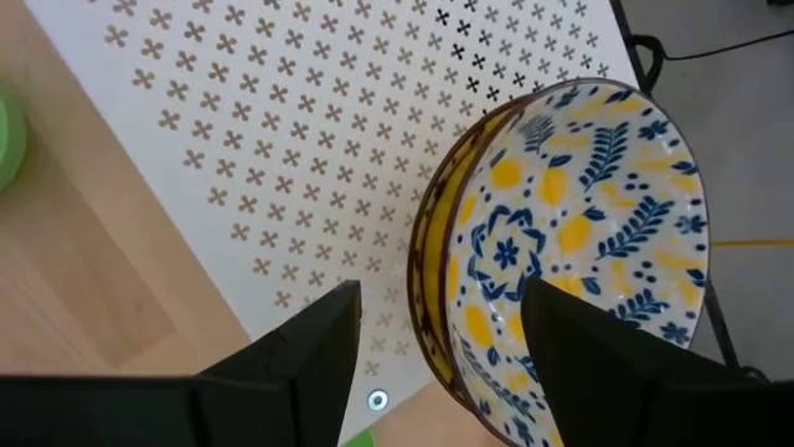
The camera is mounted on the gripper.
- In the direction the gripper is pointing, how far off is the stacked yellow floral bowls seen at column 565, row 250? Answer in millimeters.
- around 52 mm
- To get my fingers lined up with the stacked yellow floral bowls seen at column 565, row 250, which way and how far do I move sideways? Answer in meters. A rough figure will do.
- 0.06 m right
